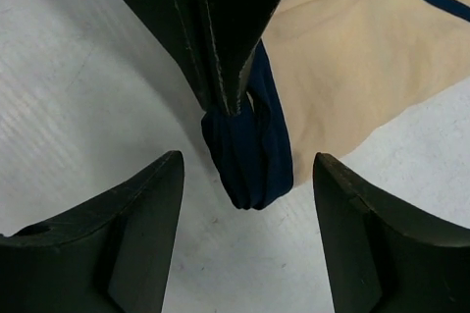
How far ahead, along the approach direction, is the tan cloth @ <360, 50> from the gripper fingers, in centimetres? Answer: 5.4 cm.
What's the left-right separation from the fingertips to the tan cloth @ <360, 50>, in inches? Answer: Right 2.2 in.
